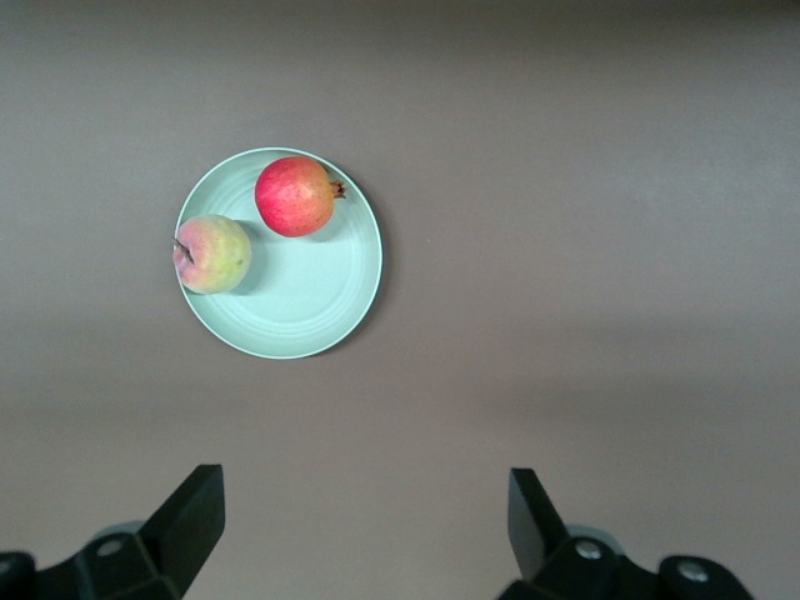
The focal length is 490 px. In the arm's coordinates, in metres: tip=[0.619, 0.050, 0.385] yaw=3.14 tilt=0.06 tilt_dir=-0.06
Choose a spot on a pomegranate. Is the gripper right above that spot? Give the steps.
Pomegranate: pixel (294, 196)
Going straight down, the gripper lands at: (409, 316)
Error right in the picture ≈ -0.106 m
Error up in the picture ≈ 0.127 m
Picture right, in the arm's axes = (cos(yaw), sin(yaw)) = (cos(3.14), sin(3.14)) = (-1.000, 0.002)
Picture up, in the arm's axes = (-sin(yaw), cos(yaw)) = (-0.002, -1.000)
Move = error right × picture right + error up × picture up = -0.106 × (-1.000, 0.002) + 0.127 × (-0.002, -1.000) = (0.106, -0.127) m
Target = tip + move = (0.619, 0.050) + (0.106, -0.127) = (0.725, -0.077) m
Length of the move = √(0.106² + (-0.127)²) = 0.165 m
Lined up (within 0.02 m)? 0.165 ≥ 0.02, so no
